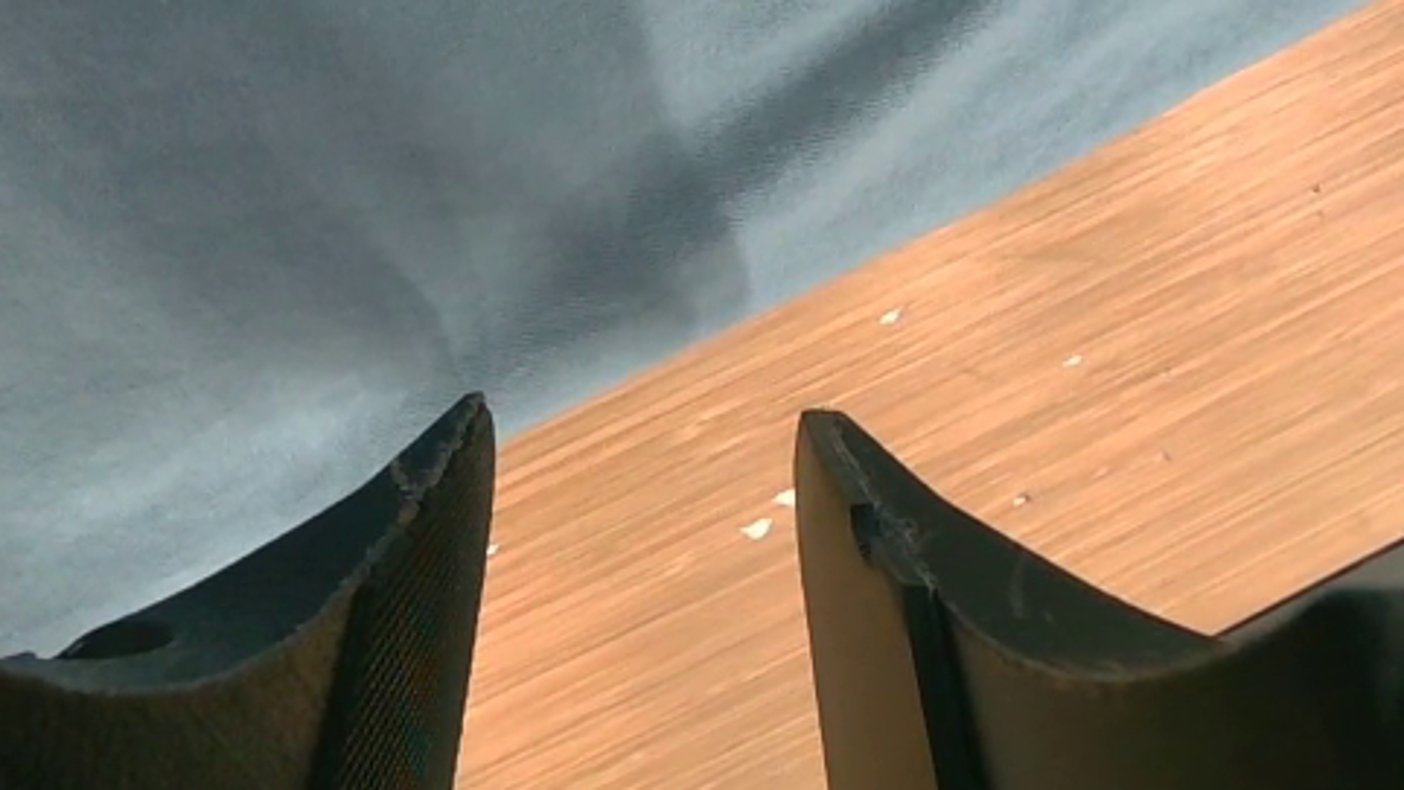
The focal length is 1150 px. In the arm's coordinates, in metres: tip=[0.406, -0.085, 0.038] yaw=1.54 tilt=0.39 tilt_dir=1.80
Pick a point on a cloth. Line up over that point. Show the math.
Cloth: pixel (313, 4)
Spot straight below the gripper: (587, 293)
Error right in the image ≈ -0.028 m
Error up in the image ≈ 0.055 m
Image right, in the arm's axes = (cos(yaw), sin(yaw)) = (cos(1.54), sin(1.54)) = (0.031, 1.000)
Image up, in the arm's axes = (-sin(yaw), cos(yaw)) = (-1.000, 0.031)
Move = error right × image right + error up × image up = -0.028 × (0.031, 1.000) + 0.055 × (-1.000, 0.031) = (-0.056, -0.026) m
Target = tip + move = (0.406, -0.085) + (-0.056, -0.026) = (0.350, -0.111) m
Distance to move = √((-0.056)² + (-0.026)²) = 0.062 m
Lined up already (within 0.02 m)? 0.062 ≥ 0.02, so no
